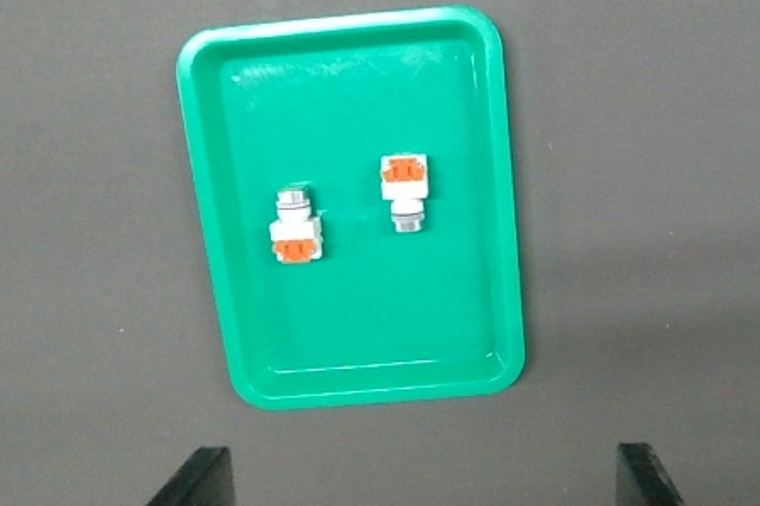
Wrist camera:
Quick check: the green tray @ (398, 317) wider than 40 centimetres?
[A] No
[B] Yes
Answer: [A]
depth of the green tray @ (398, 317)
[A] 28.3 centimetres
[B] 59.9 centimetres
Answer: [B]
